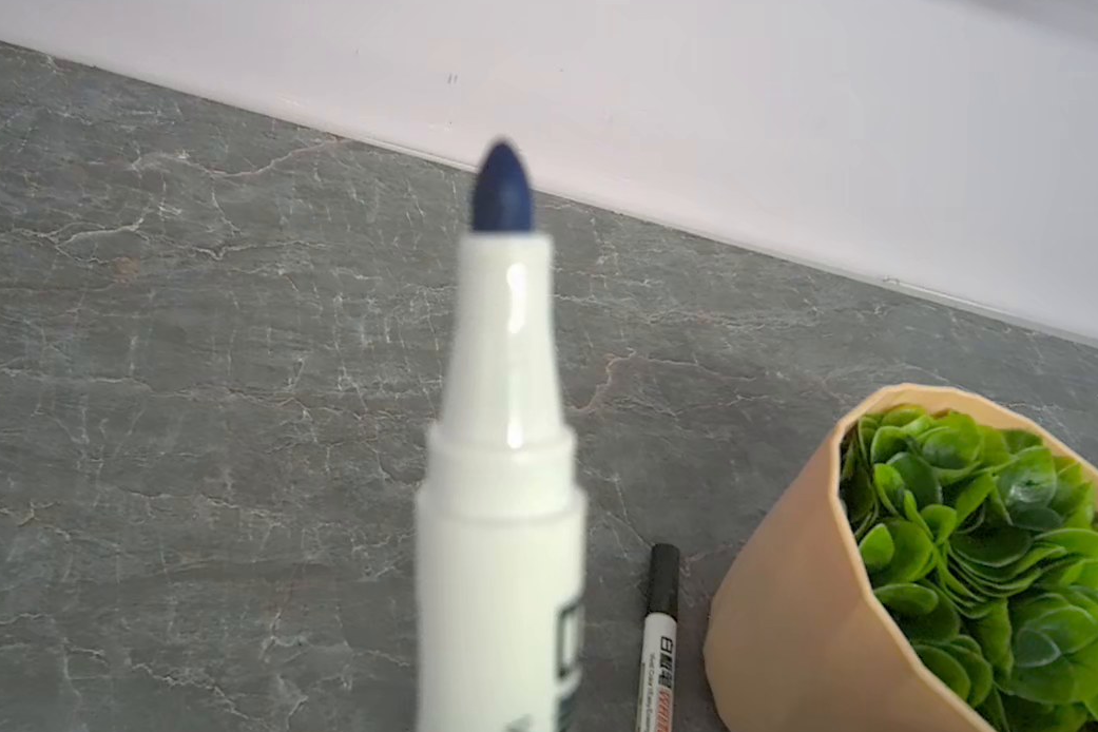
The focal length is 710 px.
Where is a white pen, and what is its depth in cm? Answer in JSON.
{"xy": [499, 495], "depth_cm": 4.9}
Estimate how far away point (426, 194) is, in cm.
46.5
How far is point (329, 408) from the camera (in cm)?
35.2
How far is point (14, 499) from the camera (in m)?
0.290
